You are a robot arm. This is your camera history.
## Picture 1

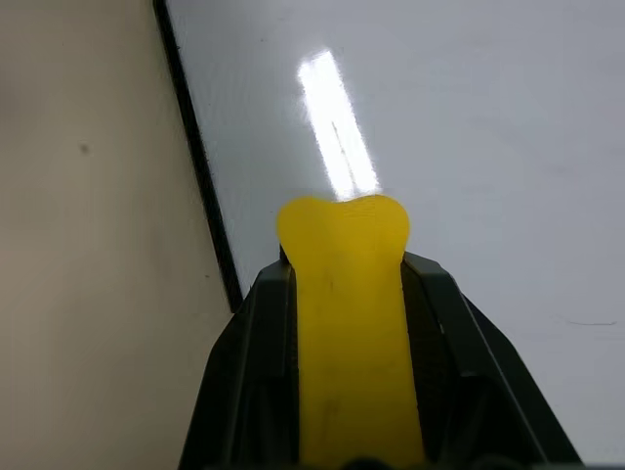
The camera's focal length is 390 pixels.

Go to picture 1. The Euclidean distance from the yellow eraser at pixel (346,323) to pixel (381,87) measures 0.083 metres.
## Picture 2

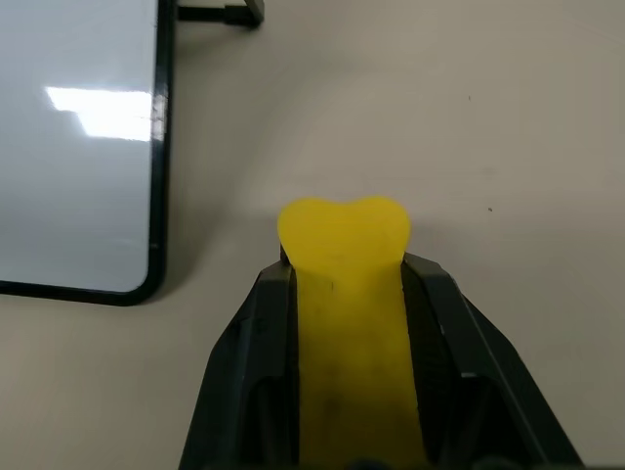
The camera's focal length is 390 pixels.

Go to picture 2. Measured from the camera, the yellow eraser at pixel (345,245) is 0.094 metres away.
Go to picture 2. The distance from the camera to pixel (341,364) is 0.084 metres.
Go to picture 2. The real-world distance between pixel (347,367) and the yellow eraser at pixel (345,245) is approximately 0.028 metres.
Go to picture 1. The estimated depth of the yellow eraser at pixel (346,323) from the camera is 0.081 metres.
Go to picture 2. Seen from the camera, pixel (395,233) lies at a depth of 0.098 metres.
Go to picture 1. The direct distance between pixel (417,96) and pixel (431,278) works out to 0.074 metres.
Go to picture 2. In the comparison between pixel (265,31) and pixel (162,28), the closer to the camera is pixel (162,28).
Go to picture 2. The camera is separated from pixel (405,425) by 0.078 metres.
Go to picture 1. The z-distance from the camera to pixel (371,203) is 0.095 metres.
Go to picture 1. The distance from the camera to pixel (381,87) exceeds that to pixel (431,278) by 0.049 metres.
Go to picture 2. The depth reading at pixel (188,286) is 0.130 metres.
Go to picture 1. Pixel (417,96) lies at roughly 0.127 metres from the camera.
